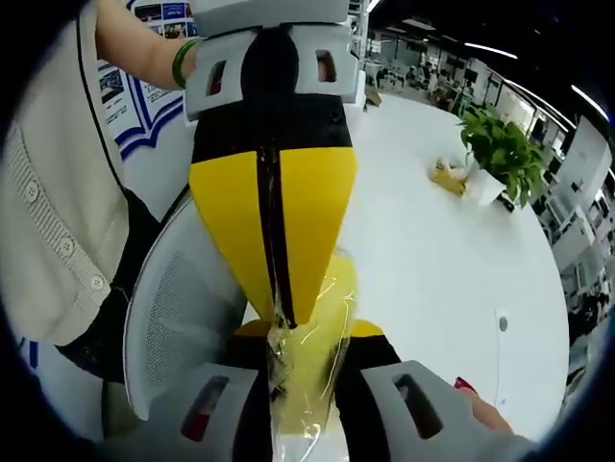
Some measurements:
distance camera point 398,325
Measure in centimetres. about 31.9 cm
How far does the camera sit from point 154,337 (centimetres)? about 20.1 cm
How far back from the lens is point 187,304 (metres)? about 0.279 m
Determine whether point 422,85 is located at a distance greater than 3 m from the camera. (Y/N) Y
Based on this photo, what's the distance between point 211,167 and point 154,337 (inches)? about 11.9 in
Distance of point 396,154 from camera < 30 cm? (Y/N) N
